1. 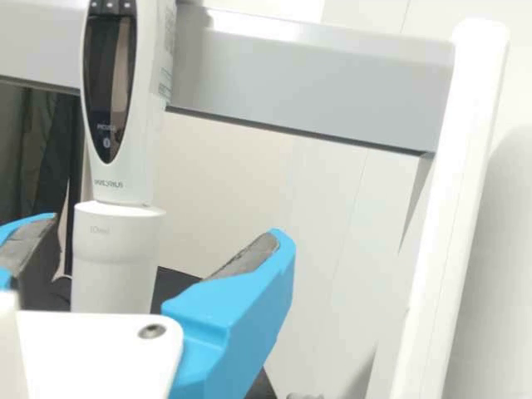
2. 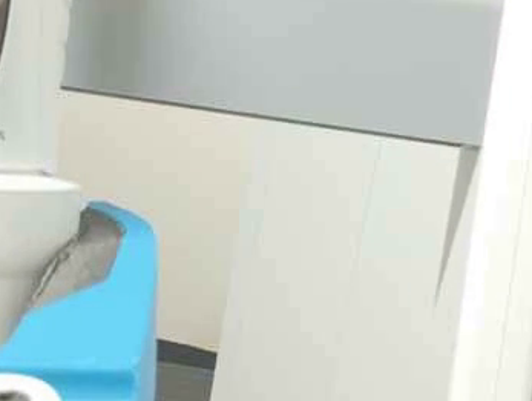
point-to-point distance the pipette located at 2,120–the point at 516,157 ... 127 mm.
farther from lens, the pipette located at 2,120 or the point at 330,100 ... The point at 330,100.
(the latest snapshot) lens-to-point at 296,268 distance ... 394 mm.
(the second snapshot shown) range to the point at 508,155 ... 177 mm.
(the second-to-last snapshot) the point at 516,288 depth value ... 180 mm.
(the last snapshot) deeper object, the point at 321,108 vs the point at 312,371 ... The point at 312,371.
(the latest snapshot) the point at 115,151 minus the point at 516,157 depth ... 877 mm.
